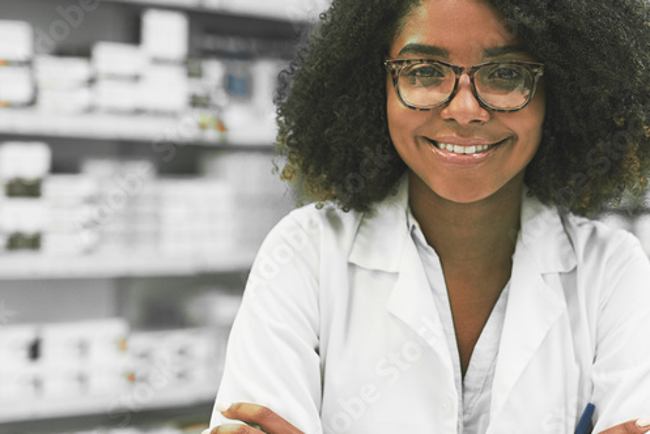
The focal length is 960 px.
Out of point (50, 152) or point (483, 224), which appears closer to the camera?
point (483, 224)

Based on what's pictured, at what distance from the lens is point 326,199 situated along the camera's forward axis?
5.85ft

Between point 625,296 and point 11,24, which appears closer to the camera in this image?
point 625,296

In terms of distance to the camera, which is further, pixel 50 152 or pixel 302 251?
pixel 50 152

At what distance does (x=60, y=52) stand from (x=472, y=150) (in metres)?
2.26

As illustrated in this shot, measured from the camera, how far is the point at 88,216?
335 centimetres

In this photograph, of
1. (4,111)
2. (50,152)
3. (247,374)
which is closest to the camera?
(247,374)

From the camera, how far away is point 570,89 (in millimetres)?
1620

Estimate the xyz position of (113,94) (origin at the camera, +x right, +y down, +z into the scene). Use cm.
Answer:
(-72, -42, 340)

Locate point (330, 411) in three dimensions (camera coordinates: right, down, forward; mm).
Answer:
(10, 319, 1591)

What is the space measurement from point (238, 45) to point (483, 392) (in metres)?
2.51

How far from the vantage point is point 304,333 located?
1.57 meters

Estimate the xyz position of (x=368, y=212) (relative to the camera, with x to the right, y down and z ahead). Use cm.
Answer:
(8, -1, 174)

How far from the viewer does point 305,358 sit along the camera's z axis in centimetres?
156

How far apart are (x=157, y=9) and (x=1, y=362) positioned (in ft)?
4.76

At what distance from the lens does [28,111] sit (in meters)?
3.20

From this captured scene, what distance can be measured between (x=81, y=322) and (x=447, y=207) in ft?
7.11

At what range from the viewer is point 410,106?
1522 millimetres

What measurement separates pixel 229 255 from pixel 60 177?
27.5 inches

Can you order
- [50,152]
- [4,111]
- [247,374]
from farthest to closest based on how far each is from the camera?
[50,152]
[4,111]
[247,374]

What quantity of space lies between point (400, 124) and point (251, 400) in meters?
0.49

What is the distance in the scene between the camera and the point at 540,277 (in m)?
1.63

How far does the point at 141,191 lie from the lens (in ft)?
11.5
